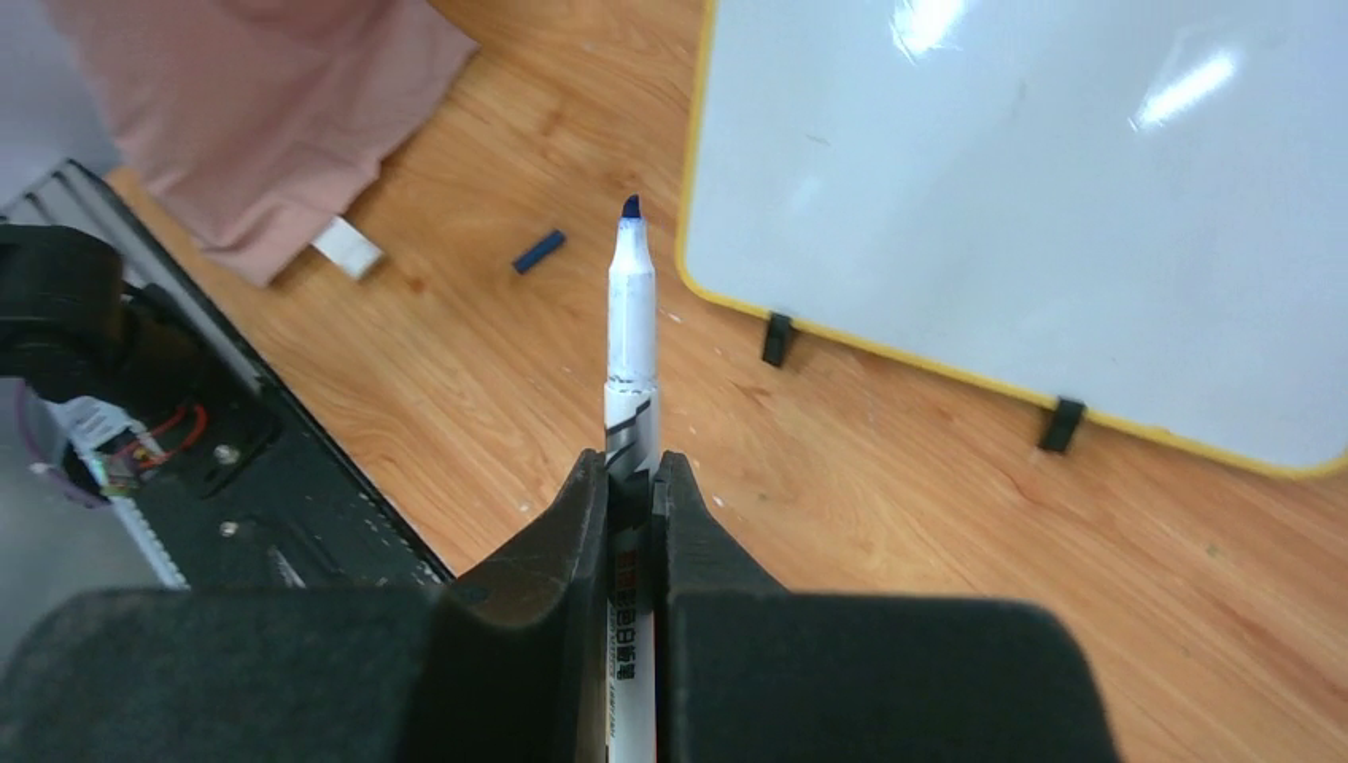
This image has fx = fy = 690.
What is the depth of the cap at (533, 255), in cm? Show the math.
True size ≈ 4.2 cm
Endpoints: (515, 270), (561, 234)
Size in pixels = √((561 − 515)² + (270 − 234)²) = 58 px
Distance = focal length × true size / size in pixels = 690 × 4.2 / 58 = 50.0 cm
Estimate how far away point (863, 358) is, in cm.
41.5
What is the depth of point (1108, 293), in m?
0.321
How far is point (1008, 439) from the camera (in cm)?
38.1
